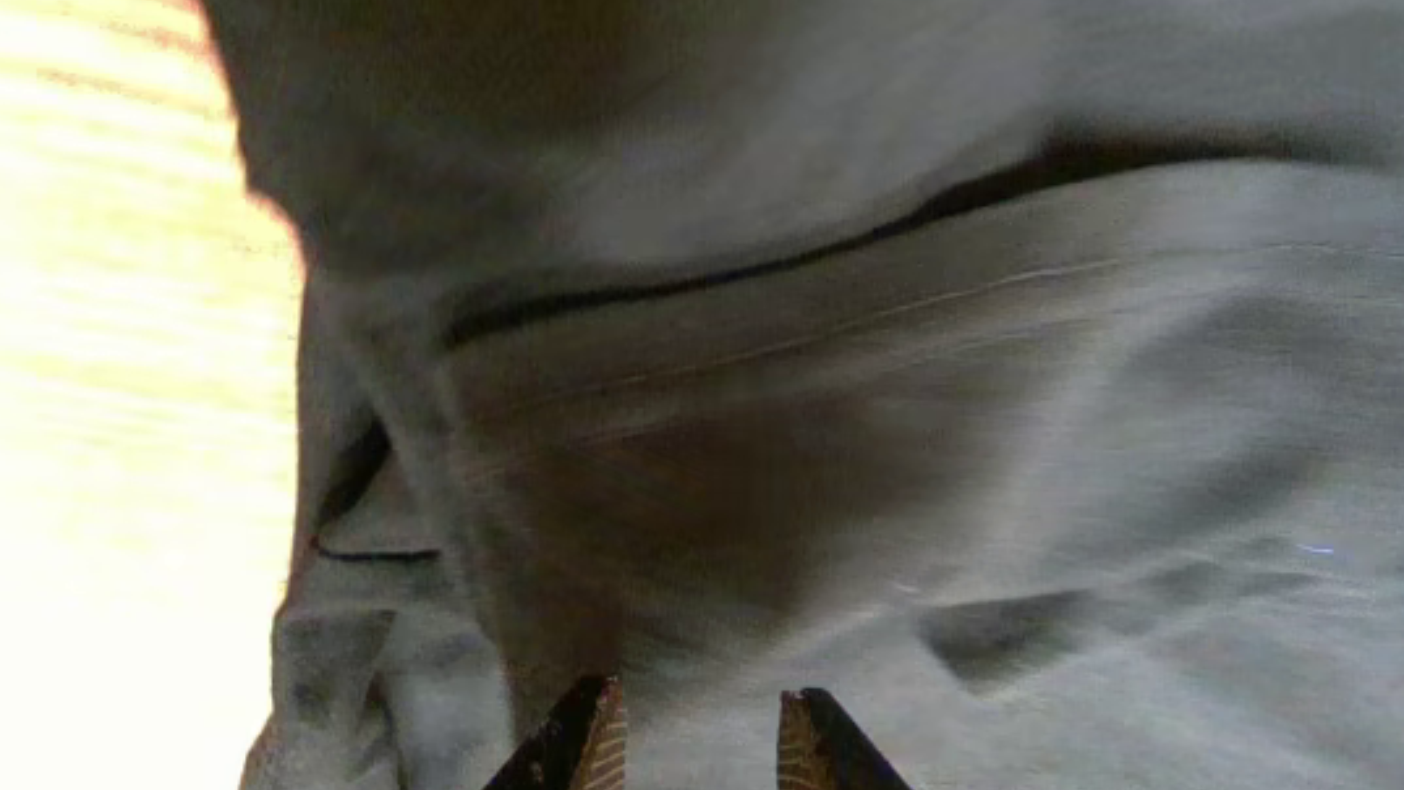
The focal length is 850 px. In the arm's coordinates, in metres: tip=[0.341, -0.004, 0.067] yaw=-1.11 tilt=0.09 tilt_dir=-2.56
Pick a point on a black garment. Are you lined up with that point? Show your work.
Black garment: at (882, 406)
Where the gripper would land: (700, 440)
Error right in the image ~ 0.031 m
Error up in the image ~ 0.007 m
Image right, in the arm's axes = (cos(yaw), sin(yaw)) = (cos(-1.11), sin(-1.11)) = (0.445, -0.896)
Image up, in the arm's axes = (-sin(yaw), cos(yaw)) = (0.896, 0.445)
Move = error right * image right + error up * image up = 0.031 * (0.445, -0.896) + 0.007 * (0.896, 0.445) = (0.020, -0.025) m
Goal = tip + move = (0.341, -0.004) + (0.020, -0.025) = (0.361, -0.029) m
Distance to move = sqrt(0.020**2 + (-0.025)**2) = 0.032 m
Lined up (within 0.02 m)? 0.032 >= 0.02, so no
